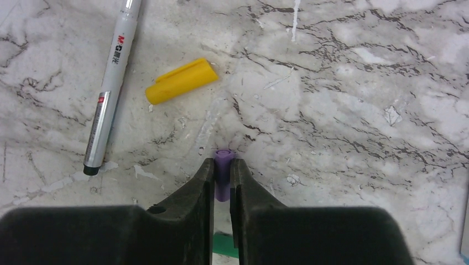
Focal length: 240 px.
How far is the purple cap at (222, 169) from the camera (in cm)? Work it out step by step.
Physical size ≈ 3.2 cm
Edge pixels: (218, 200), (225, 150)
Apparent size = sqrt((225 - 218)^2 + (200 - 150)^2) = 50 px
Distance from the camera = focal length * physical size / apparent size = 240 * 3.2 / 50 = 15.4 cm
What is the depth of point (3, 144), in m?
0.161
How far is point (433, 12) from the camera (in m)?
0.122
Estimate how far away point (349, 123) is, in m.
0.140
